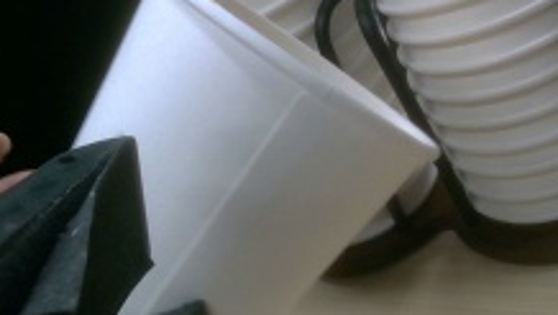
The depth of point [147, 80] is 0.13 m.
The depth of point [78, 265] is 0.07 m.
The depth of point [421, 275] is 0.26 m.
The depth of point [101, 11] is 1.54 m.
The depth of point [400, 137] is 0.12 m.
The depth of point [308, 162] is 0.12 m.
